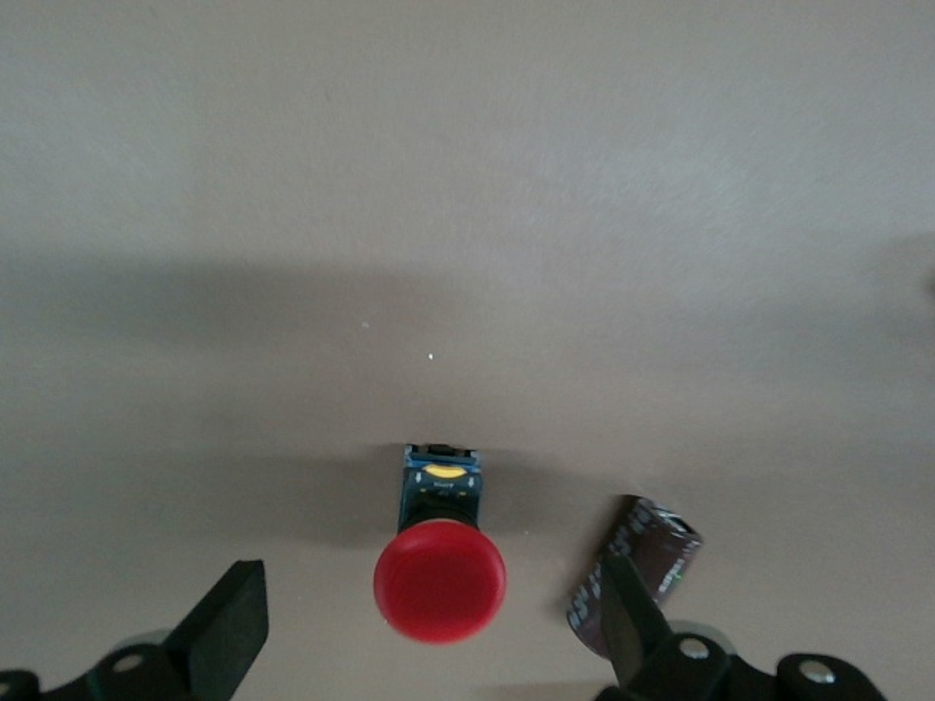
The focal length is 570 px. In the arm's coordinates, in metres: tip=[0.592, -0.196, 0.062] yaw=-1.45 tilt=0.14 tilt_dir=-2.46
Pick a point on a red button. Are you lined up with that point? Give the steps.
Red button: at (440, 576)
Going straight down, the gripper lands at: (436, 570)
Error right in the picture ≈ 0.001 m
Error up in the picture ≈ 0.001 m
Picture right, in the arm's axes = (cos(yaw), sin(yaw)) = (cos(-1.45), sin(-1.45)) = (0.121, -0.993)
Picture up, in the arm's axes = (-sin(yaw), cos(yaw)) = (0.993, 0.121)
Move = error right × picture right + error up × picture up = 0.001 × (0.121, -0.993) + 0.001 × (0.993, 0.121) = (0.001, -0.001) m
Target = tip + move = (0.592, -0.196) + (0.001, -0.001) = (0.593, -0.197) m
Distance to move = √(0.001² + (-0.001)²) = 0.001 m
Lined up (within 0.02 m)? 0.001 < 0.02, so yes
